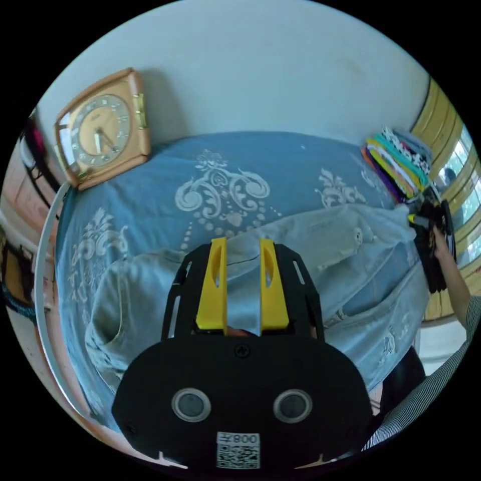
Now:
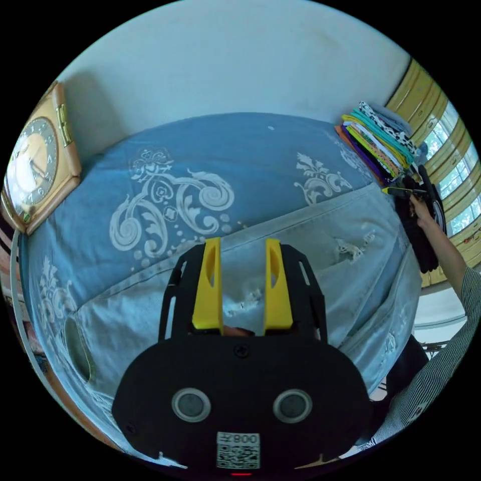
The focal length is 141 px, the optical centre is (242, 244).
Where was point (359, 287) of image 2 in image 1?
[360, 275]
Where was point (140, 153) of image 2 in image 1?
[202, 151]
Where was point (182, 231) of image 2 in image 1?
[231, 206]
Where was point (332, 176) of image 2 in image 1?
[348, 189]
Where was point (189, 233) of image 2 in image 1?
[236, 208]
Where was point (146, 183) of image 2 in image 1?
[207, 172]
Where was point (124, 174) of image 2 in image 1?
[189, 163]
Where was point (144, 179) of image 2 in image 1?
[205, 169]
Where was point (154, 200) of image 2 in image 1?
[213, 184]
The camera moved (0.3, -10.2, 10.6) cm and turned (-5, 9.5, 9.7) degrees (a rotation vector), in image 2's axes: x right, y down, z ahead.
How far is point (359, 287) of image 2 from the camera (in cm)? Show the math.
Match in image 1: (360, 275)
Lens distortion: too large to triangulate
Estimated depth ≈ 26.7 cm
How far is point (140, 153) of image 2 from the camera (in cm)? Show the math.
Match in image 1: (202, 151)
Lens distortion: too large to triangulate
Estimated depth ≈ 29.3 cm
